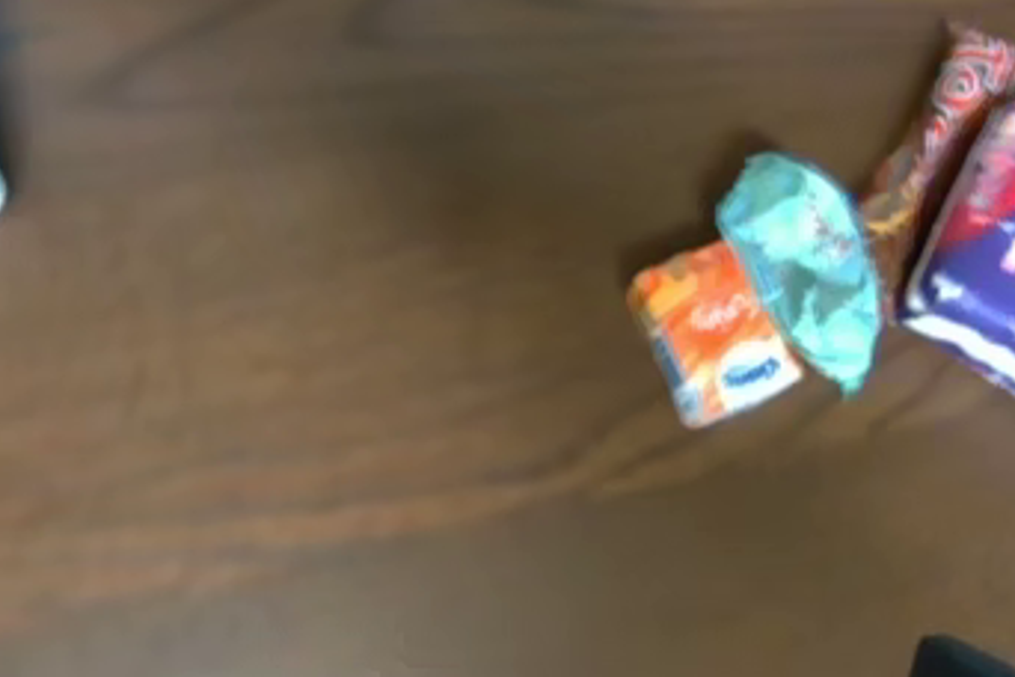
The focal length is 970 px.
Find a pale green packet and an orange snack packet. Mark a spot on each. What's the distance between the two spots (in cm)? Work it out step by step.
Pale green packet: pixel (784, 215), depth ≈ 43.5 cm
Orange snack packet: pixel (725, 360), depth ≈ 44.1 cm
Offset across the image ≈ 7.0 cm
Depth offset = 44.1 - 43.5 = 0.6 cm
Distance = √(offset across the image² + depth offset²) = √(7.0² + 0.6²) = 7.0 cm
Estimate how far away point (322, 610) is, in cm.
43.2
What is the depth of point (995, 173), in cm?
44.3
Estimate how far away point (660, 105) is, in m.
0.496
